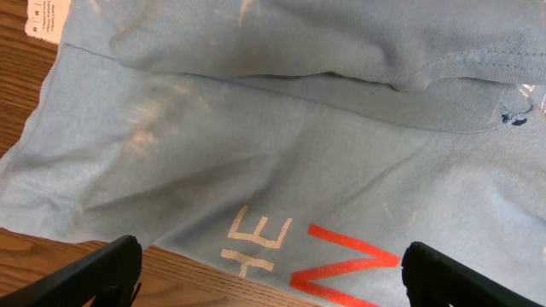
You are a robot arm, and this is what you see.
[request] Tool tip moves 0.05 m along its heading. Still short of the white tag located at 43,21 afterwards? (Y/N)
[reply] Y.
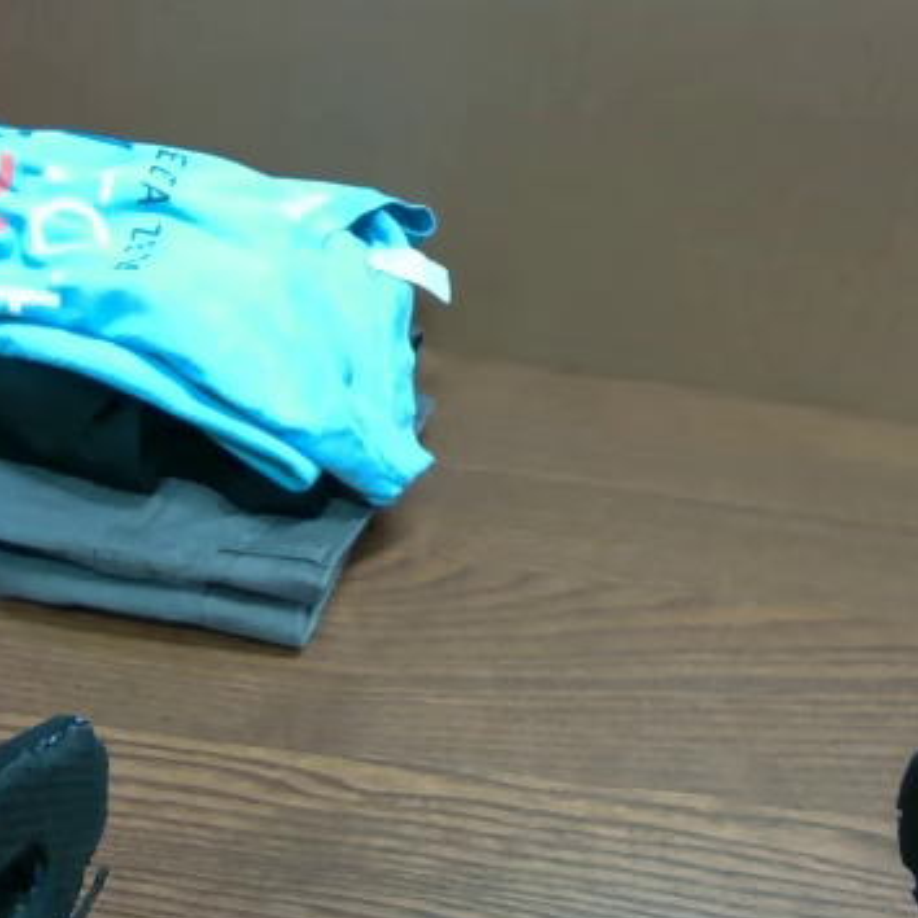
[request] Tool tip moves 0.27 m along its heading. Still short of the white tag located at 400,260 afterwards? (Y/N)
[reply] Y.
